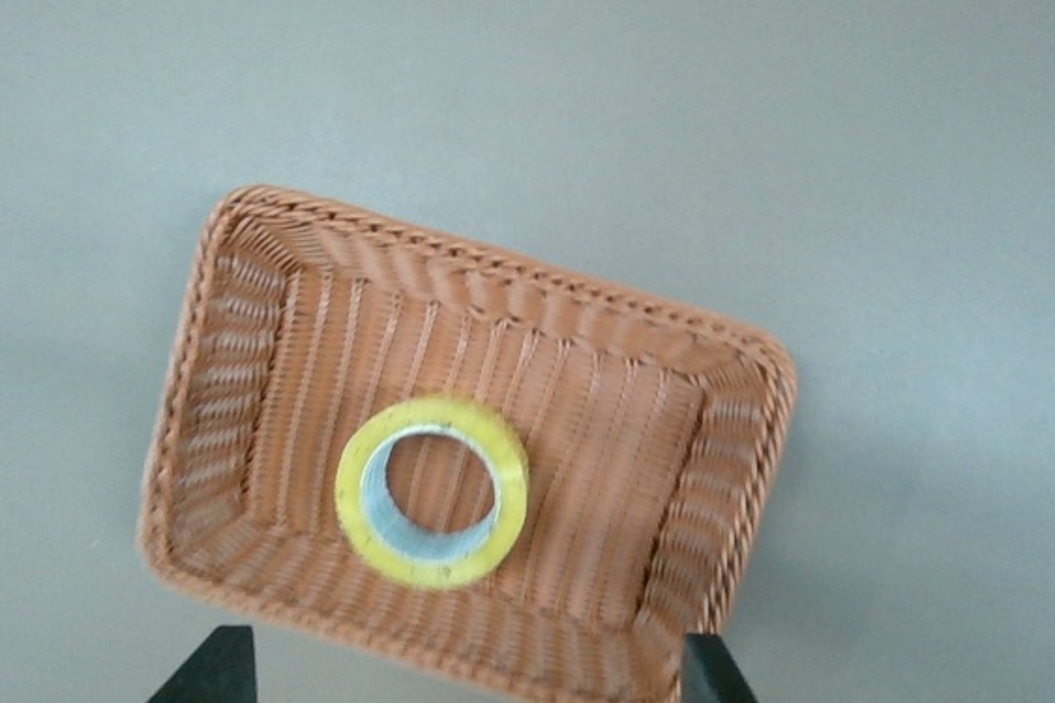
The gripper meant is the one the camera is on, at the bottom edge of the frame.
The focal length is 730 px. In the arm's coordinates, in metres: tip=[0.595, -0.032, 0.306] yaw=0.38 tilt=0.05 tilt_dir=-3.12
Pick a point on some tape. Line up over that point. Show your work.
Tape: at (416, 557)
Spot straight below the gripper: (521, 474)
Error right in the image ≈ -0.063 m
Error up in the image ≈ -0.049 m
Image right, in the arm's axes = (cos(yaw), sin(yaw)) = (cos(0.38), sin(0.38)) = (0.929, 0.371)
Image up, in the arm's axes = (-sin(yaw), cos(yaw)) = (-0.371, 0.929)
Move = error right × image right + error up × image up = -0.063 × (0.929, 0.371) + (-0.049) × (-0.371, 0.929) = (-0.040, -0.069) m
Target = tip + move = (0.595, -0.032) + (-0.040, -0.069) = (0.555, -0.101) m
Length of the move = √((-0.040)² + (-0.069)²) = 0.080 m
Already lined up (within 0.02 m)? 0.080 ≥ 0.02, so no
